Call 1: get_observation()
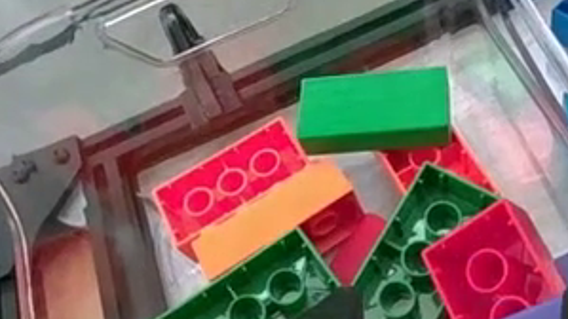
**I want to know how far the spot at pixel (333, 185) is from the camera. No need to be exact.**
9 in

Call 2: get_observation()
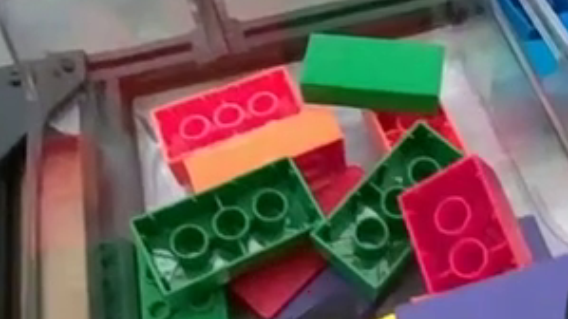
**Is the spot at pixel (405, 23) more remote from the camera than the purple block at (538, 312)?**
yes

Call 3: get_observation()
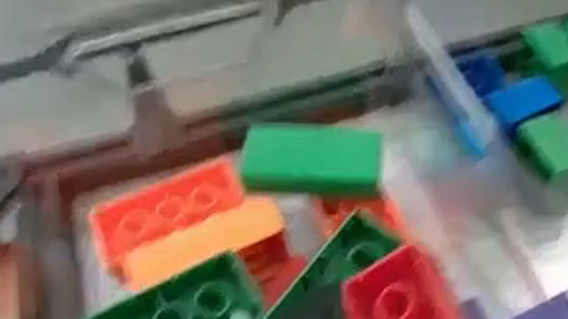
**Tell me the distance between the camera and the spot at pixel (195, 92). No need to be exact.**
14 in

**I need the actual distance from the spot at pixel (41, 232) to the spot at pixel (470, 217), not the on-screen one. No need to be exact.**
8 in

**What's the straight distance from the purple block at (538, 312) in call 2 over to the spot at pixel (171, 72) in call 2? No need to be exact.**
9 in

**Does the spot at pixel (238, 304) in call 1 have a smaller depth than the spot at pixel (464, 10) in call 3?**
yes

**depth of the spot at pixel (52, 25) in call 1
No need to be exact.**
9 in

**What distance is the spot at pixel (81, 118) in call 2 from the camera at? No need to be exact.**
12 in

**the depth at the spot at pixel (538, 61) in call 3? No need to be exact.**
12 in

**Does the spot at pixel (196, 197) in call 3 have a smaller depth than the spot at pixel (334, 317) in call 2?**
no

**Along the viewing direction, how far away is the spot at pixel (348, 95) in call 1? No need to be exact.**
10 in

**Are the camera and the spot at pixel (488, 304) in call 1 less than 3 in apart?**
no

